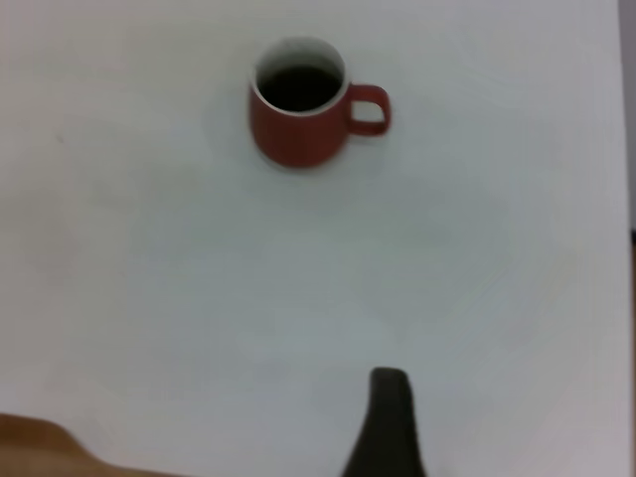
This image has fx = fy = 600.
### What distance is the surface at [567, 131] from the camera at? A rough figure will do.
60 centimeters.

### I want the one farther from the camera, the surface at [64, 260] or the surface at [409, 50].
The surface at [409, 50].

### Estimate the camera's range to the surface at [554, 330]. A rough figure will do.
52 centimeters.

